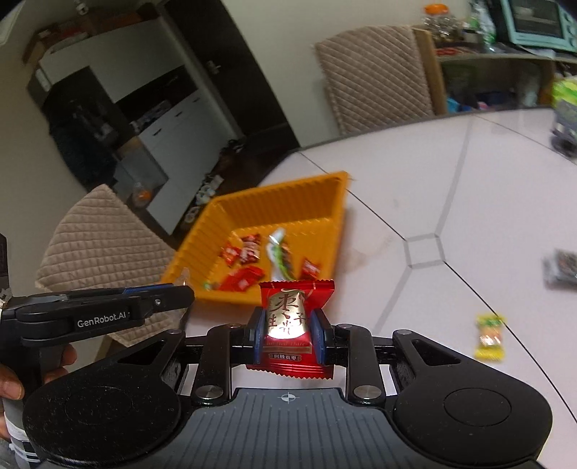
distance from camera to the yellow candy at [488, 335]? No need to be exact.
I'd estimate 20 cm.
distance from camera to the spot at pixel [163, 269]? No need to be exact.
I'd estimate 96 cm.
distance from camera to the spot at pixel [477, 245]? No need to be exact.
I'd estimate 28 cm.
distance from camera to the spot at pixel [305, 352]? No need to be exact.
I'd estimate 12 cm.
